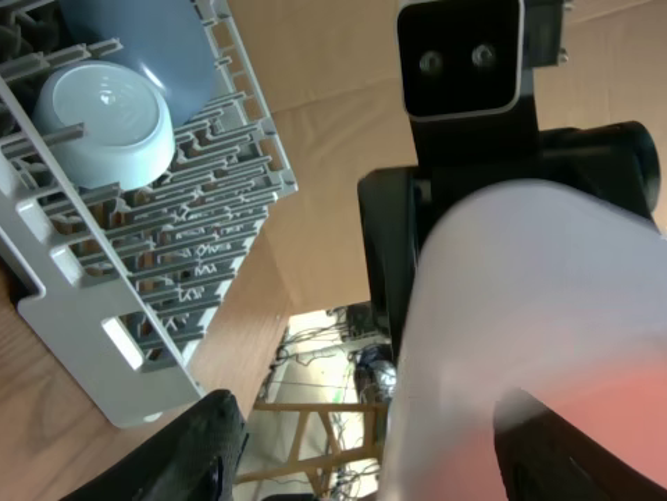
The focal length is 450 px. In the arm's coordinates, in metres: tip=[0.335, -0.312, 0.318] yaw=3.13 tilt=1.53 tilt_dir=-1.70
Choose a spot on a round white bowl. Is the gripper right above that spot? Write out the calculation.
Round white bowl: at (97, 95)
Spot straight below the gripper: left of the image
Offset right in the image ≈ -0.048 m (as if seen from straight overhead; perspective puts the point's pixel right of the landing spot)
Offset up in the image ≈ 0.331 m
Image right, in the arm's axes = (cos(yaw), sin(yaw)) = (cos(3.13), sin(3.13)) = (-1.000, 0.012)
Image up, in the arm's axes = (-sin(yaw), cos(yaw)) = (-0.012, -1.000)
Move = offset right × image right + offset up × image up = -0.048 × (-1.000, 0.012) + 0.331 × (-0.012, -1.000) = (0.044, -0.332) m
Target = tip + move = (0.335, -0.312) + (0.044, -0.332) = (0.379, -0.644) m
Length of the move = √(0.044² + (-0.332)²) = 0.335 m
Lined up (within 0.02 m)? 0.335 ≥ 0.02, so no
